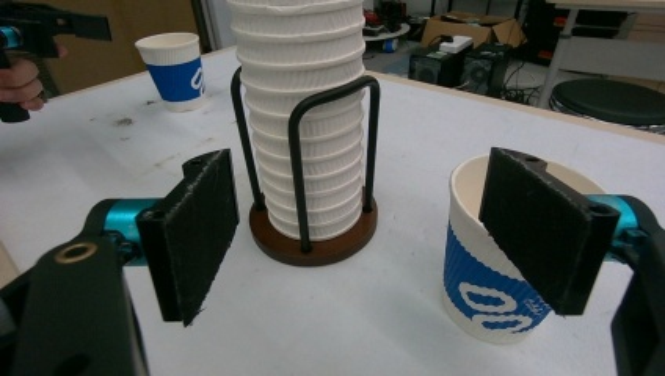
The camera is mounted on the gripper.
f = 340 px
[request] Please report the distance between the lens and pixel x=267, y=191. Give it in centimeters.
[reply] approx. 25.2cm
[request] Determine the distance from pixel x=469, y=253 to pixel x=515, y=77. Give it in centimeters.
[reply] approx. 263.2cm
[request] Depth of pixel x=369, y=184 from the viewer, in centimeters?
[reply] approx. 26.3cm
